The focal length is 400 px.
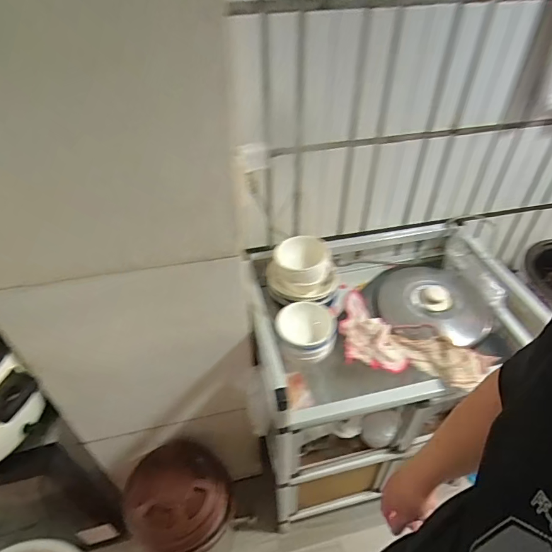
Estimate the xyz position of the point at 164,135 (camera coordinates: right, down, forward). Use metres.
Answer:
(-0.145, -0.183, 0.519)

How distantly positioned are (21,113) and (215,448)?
1.022m

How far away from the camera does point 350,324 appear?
2.969 ft

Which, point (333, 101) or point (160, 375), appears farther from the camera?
point (160, 375)

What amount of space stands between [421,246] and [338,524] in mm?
852

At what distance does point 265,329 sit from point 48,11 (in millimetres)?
588

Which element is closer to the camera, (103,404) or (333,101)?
(333,101)

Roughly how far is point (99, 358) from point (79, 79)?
104.5cm

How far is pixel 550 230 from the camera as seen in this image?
118.2 centimetres

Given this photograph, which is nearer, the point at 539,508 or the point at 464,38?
the point at 539,508

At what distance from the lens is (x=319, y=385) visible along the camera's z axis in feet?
2.920

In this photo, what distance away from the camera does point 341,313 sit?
3.056ft

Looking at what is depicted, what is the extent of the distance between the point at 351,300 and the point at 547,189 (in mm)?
642

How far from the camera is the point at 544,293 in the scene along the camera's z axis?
3.128 ft

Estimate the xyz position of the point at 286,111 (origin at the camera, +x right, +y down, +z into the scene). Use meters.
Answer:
(0.026, -0.412, 1.000)

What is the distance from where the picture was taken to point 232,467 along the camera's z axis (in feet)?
3.958

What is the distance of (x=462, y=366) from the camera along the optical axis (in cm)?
78.9

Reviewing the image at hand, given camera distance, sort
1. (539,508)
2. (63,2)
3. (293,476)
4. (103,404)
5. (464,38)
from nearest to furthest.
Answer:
(539,508), (63,2), (464,38), (293,476), (103,404)

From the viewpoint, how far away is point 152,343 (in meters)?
1.316

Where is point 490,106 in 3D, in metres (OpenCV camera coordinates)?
(0.496, -0.391, 0.925)

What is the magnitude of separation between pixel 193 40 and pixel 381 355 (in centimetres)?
64.8

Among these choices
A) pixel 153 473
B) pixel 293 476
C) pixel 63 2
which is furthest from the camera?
pixel 153 473

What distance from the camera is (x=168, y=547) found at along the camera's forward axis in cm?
108.6
